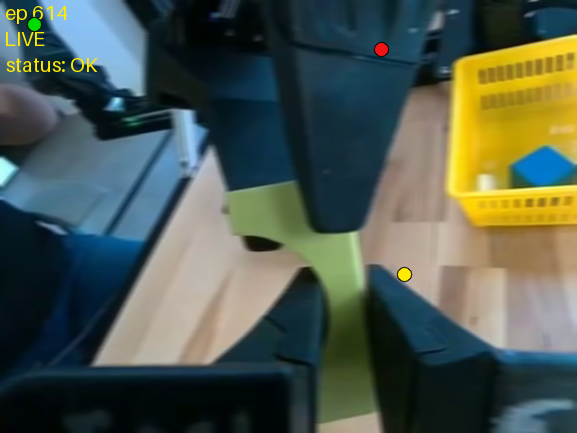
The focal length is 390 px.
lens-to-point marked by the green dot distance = 0.602 m
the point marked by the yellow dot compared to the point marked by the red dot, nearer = The point marked by the red dot
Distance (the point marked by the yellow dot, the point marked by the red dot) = 0.250 m
